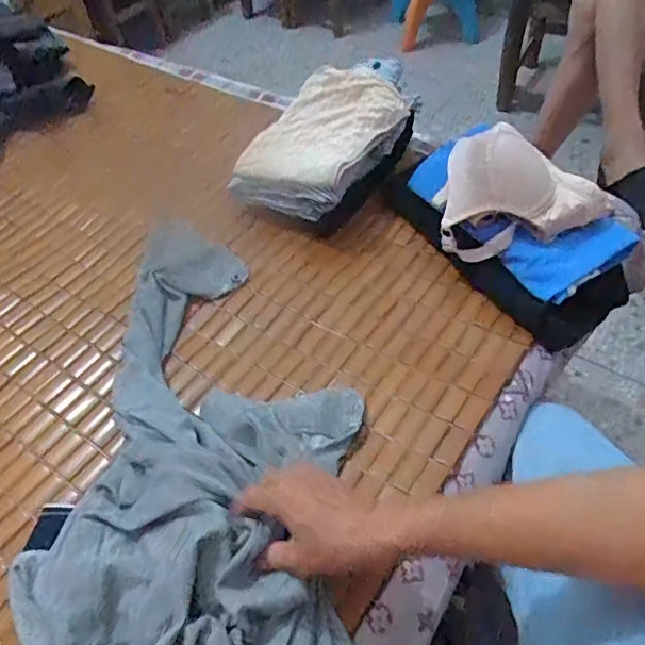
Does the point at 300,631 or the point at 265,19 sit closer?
the point at 300,631

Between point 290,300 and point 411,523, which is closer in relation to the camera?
point 411,523

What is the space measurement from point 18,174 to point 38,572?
0.666m

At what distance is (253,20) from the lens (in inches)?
87.16

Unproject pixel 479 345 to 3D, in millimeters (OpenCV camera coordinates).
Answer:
(163, 24, 619)

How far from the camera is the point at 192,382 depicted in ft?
2.073

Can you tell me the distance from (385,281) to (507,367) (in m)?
0.172

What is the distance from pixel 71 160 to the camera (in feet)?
3.124

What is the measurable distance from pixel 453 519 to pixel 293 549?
124 mm

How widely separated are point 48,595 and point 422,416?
0.352 m

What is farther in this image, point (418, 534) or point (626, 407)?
point (626, 407)

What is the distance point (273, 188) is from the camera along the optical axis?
2.508 feet

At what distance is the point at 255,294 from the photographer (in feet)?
2.315

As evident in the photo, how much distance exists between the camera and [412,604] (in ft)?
1.583

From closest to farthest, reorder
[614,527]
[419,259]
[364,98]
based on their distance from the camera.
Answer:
[614,527]
[419,259]
[364,98]

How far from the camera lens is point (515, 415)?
0.572m

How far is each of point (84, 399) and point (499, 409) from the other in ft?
1.418

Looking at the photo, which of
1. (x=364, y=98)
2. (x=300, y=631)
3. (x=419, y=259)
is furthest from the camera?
(x=364, y=98)

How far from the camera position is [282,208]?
0.771 meters

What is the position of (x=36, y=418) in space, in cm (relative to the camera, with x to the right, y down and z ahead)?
(-30.2, 10.2, 62.9)

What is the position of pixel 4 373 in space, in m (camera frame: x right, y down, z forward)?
(-0.359, 0.057, 0.672)

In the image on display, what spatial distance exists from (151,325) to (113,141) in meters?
0.458

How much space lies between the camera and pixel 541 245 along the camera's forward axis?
0.639m
